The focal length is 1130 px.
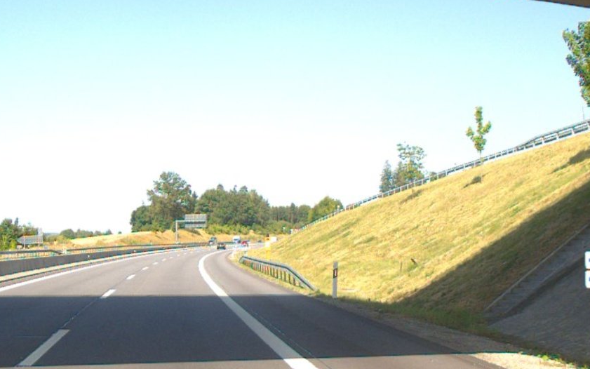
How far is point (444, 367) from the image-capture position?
48.8 ft

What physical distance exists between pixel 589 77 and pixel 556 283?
32.7m

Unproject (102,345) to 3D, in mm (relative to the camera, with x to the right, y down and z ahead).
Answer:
(-2934, 2347, 17039)

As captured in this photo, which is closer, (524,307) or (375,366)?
(375,366)

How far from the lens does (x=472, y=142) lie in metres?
78.0

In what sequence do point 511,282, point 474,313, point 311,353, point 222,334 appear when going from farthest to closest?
1. point 511,282
2. point 474,313
3. point 222,334
4. point 311,353

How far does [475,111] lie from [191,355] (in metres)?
63.9

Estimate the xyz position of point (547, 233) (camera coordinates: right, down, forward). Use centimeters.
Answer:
(718, 136, 3326)

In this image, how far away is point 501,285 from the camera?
3110 cm

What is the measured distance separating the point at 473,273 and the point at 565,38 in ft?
91.8

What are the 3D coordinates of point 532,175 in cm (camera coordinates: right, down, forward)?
(1392, -46, 6893)

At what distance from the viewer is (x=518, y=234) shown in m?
36.2

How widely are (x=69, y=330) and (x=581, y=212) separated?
18.2 meters

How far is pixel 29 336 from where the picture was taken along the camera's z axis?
60.1 ft

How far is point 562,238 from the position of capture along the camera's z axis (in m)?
32.0

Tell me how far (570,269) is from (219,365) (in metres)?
16.8

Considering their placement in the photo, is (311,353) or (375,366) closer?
(375,366)

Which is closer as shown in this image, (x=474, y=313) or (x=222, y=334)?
(x=222, y=334)

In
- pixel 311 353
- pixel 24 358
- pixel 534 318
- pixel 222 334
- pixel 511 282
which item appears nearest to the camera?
pixel 24 358

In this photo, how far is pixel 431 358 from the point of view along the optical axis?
16.1 m

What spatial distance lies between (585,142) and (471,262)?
112 ft

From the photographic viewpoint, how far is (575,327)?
24059 mm

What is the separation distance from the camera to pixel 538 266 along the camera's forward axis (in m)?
31.0
